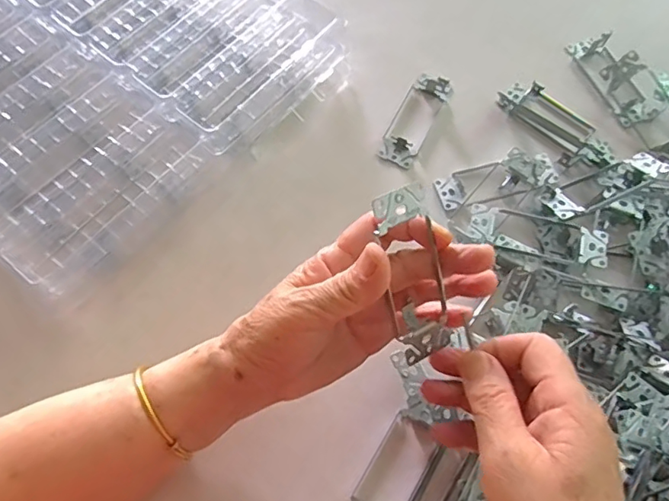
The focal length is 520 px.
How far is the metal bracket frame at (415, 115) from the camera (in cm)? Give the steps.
Endpoints: (439, 75), (390, 163)
Physical span ≈ 9.3 cm
Span in pixels = √((439 - 390)² + (163 - 75)²) = 101 px
Depth = focal length · physical span / span in pixels = 520 · 9.3 / 101 = 47.9 cm
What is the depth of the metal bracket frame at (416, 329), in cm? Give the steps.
Endpoints: (395, 189), (427, 357)
Physical span ≈ 9.7 cm
Span in pixels = √((427 - 395)² + (357 - 189)²) = 171 px
Depth = focal length · physical span / span in pixels = 520 · 9.7 / 171 = 29.5 cm
